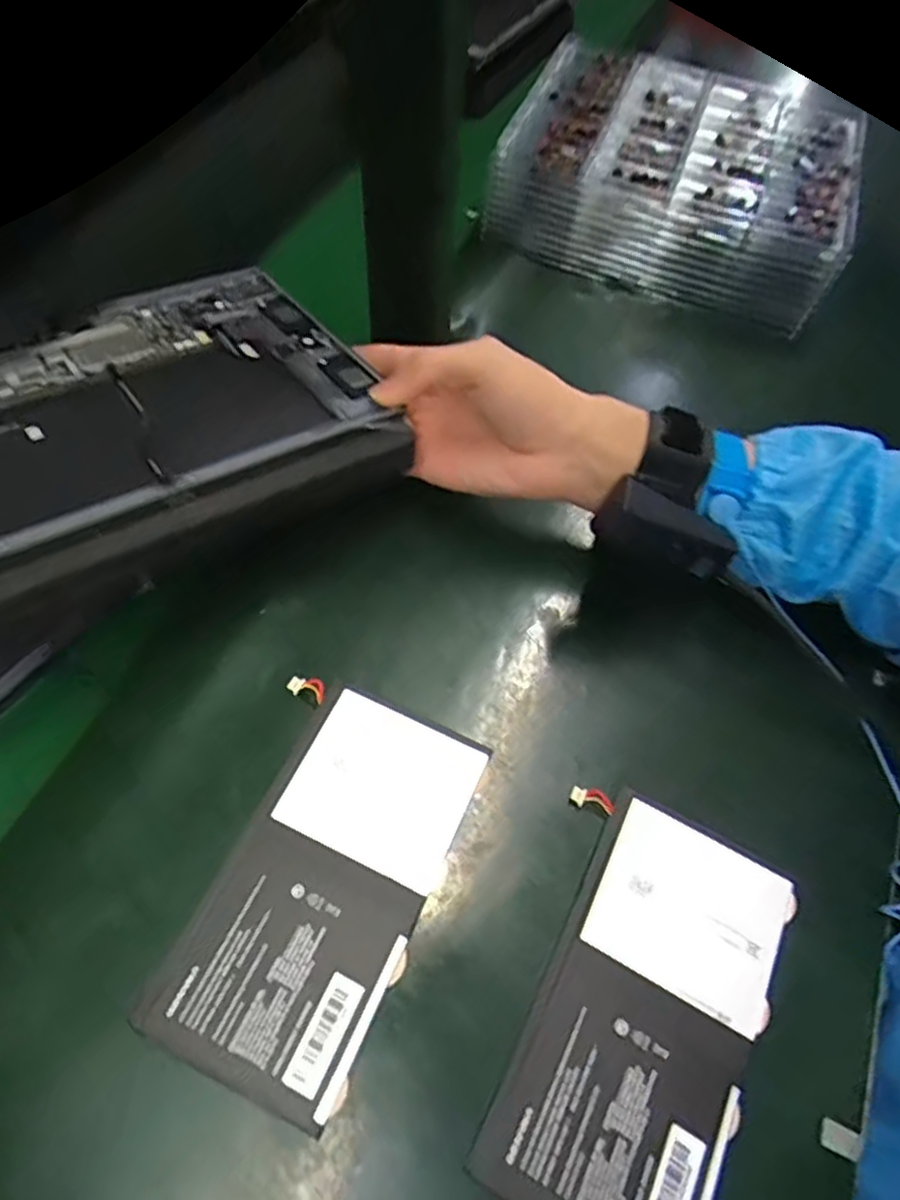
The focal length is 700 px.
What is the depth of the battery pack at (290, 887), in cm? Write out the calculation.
Edge pixels: (406, 714), (222, 1085)
True span ≈ 19.1 cm
Span in the image = √((406 − 222)² + (1085 − 714)²) = 414 px
Distance = focal length × true span / span in the image = 700 × 19.1 / 414 = 32.3 cm
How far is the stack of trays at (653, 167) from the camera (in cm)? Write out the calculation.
Edge pixels: (497, 140), (855, 241)
True span ≈ 28.8 cm
Span in the image = √((855 − 497)² + (241 − 140)²) = 372 px
Distance = focal length × true span / span in the image = 700 × 28.8 / 372 = 54.2 cm
